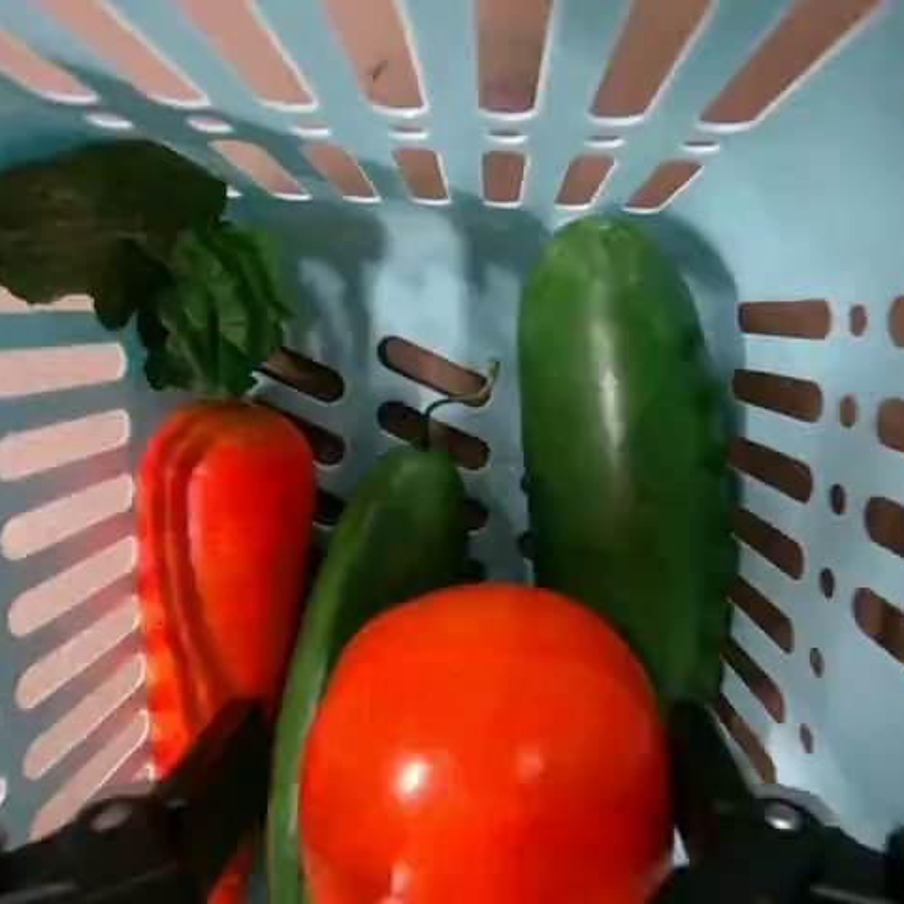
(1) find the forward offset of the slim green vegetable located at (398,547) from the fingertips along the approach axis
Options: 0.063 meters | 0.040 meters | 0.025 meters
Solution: 0.025 meters
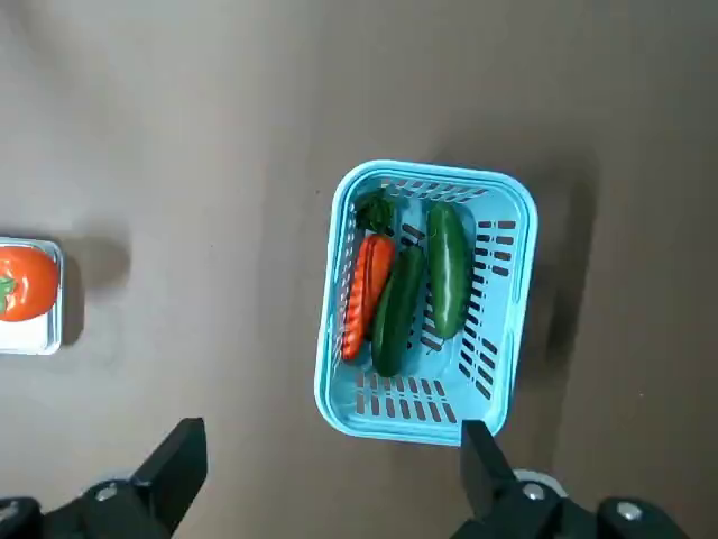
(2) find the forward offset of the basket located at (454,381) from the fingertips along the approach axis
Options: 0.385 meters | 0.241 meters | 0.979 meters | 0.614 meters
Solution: 0.385 meters
